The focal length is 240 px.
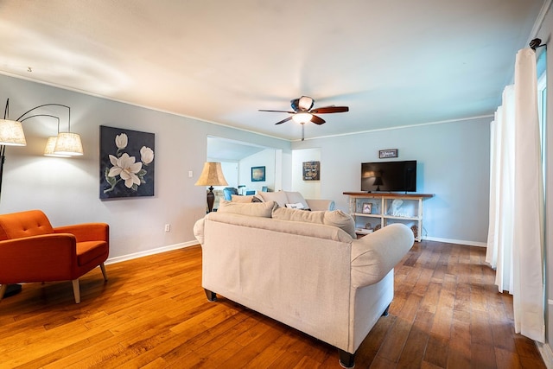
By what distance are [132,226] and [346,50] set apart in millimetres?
3619

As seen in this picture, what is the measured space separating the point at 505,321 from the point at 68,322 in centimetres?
356

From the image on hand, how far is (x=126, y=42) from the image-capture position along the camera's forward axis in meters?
2.06

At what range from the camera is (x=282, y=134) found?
5926 mm

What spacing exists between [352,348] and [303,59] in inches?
91.5

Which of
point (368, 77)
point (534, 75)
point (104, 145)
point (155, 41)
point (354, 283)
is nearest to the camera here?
point (354, 283)

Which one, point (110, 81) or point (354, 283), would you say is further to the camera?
point (110, 81)

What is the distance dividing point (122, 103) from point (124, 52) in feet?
5.13

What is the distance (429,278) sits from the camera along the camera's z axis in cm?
290

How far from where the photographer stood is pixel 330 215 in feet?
5.35

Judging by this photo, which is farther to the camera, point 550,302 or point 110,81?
point 110,81

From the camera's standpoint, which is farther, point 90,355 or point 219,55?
point 219,55

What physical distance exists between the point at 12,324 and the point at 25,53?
7.67 ft

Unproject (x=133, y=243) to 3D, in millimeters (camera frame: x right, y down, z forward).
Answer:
(-2132, 876, 3621)

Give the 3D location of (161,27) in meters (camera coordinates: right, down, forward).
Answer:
(-0.87, -1.19, 1.84)

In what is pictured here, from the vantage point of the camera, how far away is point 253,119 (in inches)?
178

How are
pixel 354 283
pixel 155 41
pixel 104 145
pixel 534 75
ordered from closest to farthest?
pixel 354 283 → pixel 534 75 → pixel 155 41 → pixel 104 145

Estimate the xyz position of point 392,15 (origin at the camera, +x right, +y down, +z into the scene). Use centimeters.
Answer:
(81, -118, 169)

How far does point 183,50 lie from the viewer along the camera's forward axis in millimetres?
2168

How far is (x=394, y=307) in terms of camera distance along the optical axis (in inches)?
87.9

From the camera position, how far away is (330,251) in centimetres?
151

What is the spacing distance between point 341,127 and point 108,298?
4.73 m

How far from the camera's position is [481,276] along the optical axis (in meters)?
2.99
